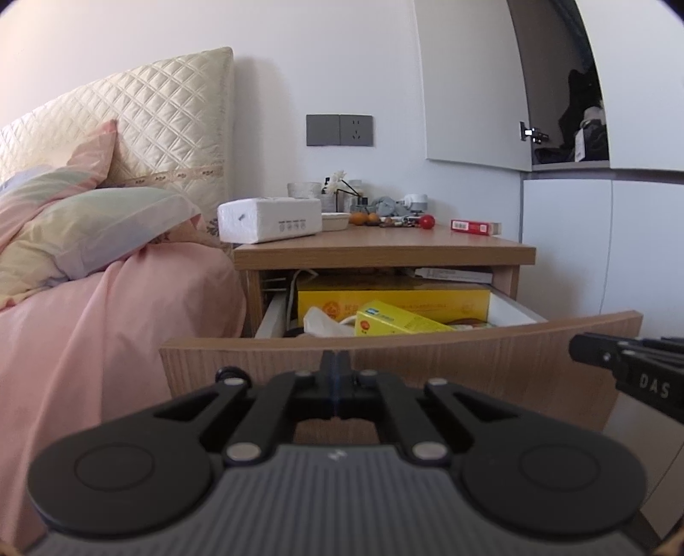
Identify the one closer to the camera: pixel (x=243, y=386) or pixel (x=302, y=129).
pixel (x=243, y=386)

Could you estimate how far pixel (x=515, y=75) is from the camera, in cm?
70.8

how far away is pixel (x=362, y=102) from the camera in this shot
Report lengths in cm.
74.1

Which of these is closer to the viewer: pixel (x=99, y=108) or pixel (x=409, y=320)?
pixel (x=409, y=320)

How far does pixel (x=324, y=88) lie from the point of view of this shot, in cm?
72.3

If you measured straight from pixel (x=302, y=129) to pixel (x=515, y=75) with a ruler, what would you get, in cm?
68.9

